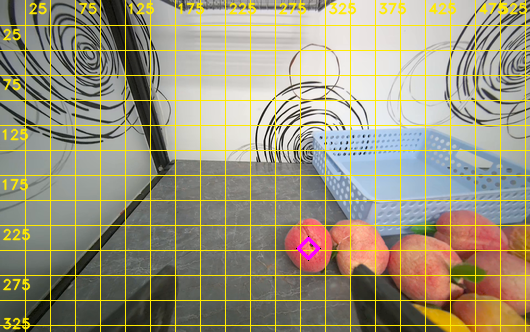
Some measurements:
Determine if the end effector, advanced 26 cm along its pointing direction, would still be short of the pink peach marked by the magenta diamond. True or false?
false
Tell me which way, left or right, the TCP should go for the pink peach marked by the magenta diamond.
right
